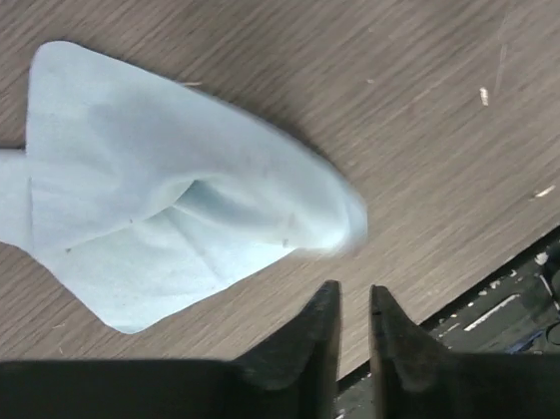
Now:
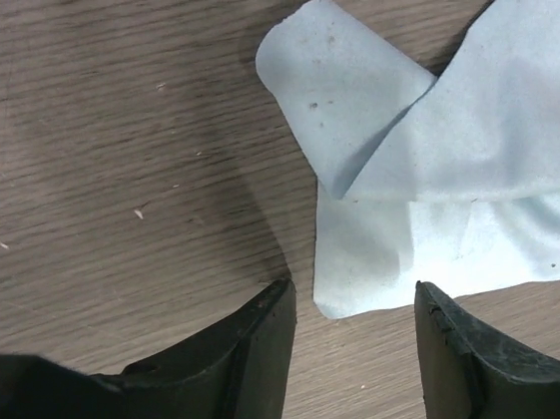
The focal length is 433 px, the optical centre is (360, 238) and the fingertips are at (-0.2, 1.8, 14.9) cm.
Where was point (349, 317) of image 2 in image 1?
[150, 328]
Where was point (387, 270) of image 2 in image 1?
[146, 285]
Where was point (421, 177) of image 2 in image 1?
[82, 220]
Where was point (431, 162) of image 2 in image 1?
[80, 206]
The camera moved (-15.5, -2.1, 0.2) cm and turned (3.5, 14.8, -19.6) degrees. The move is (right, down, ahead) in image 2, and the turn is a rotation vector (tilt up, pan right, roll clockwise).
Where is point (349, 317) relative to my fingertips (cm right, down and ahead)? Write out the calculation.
Same point in image 1: (150, 328)
Lens distortion: small
Without the rotation = (150, 328) rotated by (-3.5, -14.8, 19.6) degrees = (-42, 262)
Parallax in x = -42 - 349 = -391 px
Pixels from centre = -42 - 360 = -402 px
Depth = (focal length * move right - pixels from centre * move ahead) / parallax = (433 * (-15.5) - (-402) * 0.2) / (-391) = (-6711.5 - (-80.4)) / (-391) = -6631.1 / (-391) = 17.0 cm
Right of the camera = (x - centre x) * depth / focal length = (349 - 360) * 17.0 / 433 = -0.4 cm
Down from the camera = (y - centre y) * depth / focal length = (317 - 238) * 17.0 / 433 = 3.1 cm
Offset = (right, down, depth) - fingertips = (-0.4, 3.1, 17.0) - (-0.2, 1.8, 14.9) = (-0.2, 1.3, 2.1) cm
Would the fingertips close on that exact spot? no
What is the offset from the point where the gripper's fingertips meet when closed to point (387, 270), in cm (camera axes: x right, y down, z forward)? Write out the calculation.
Same point in image 1: (146, 285)
Lens distortion: small
Without the rotation = (146, 285) rotated by (-3.5, -14.8, 19.6) degrees = (-26, 212)
Parallax in x = -26 - 387 = -413 px
Pixels from centre = -26 - 360 = -386 px
Depth = (focal length * move right - pixels from centre * move ahead) / parallax = (433 * (-15.5) - (-386) * 0.2) / (-413) = (-6711.5 - (-77.2)) / (-413) = -6634.3 / (-413) = 16.1 cm
Right of the camera = (x - centre x) * depth / focal length = (387 - 360) * 16.1 / 433 = 1.0 cm
Down from the camera = (y - centre y) * depth / focal length = (270 - 238) * 16.1 / 433 = 1.2 cm
Offset = (right, down, depth) - fingertips = (1.0, 1.2, 16.1) - (-0.2, 1.8, 14.9) = (1.2, -0.6, 1.2) cm
Would the fingertips close on that exact spot? maybe
